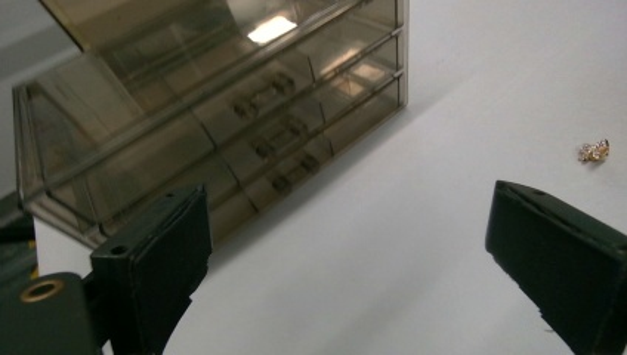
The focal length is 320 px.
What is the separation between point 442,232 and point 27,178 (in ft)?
0.709

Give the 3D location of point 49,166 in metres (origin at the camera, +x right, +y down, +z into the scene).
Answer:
(-0.123, -0.005, 0.148)

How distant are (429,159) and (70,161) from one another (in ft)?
0.698

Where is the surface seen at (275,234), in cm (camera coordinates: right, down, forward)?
(-2.6, 3.9, 21.9)

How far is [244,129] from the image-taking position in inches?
7.16

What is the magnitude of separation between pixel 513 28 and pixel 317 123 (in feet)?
0.777

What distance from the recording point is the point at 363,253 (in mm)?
199

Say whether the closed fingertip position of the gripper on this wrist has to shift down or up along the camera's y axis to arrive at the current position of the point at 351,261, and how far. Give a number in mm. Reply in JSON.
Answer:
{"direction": "down", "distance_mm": 44}

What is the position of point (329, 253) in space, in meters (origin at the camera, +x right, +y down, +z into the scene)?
(0.010, 0.048, 0.203)

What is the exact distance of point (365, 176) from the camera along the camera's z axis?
0.233m

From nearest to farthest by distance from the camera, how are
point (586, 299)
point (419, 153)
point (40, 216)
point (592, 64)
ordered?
point (586, 299)
point (40, 216)
point (419, 153)
point (592, 64)

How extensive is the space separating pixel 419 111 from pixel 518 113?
72 millimetres

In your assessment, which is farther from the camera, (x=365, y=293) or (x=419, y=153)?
(x=419, y=153)

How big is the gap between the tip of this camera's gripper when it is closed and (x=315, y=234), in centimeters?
10.4

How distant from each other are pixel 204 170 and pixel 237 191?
0.027 metres

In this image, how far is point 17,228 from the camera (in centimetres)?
97.3

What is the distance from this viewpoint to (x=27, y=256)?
99.1cm

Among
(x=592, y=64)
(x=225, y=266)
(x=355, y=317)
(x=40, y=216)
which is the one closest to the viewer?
(x=40, y=216)

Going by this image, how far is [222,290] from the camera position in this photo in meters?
0.202

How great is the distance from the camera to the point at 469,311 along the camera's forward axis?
6.62 inches

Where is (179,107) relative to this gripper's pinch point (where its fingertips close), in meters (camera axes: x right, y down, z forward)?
(-0.073, -0.041, 0.039)

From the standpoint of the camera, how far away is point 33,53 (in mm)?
944

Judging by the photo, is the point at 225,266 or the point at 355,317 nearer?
the point at 355,317

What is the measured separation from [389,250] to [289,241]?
6.5 cm

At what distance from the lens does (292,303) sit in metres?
0.188

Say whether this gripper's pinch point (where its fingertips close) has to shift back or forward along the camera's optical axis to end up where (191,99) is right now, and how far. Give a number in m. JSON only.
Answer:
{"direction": "forward", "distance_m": 0.040}
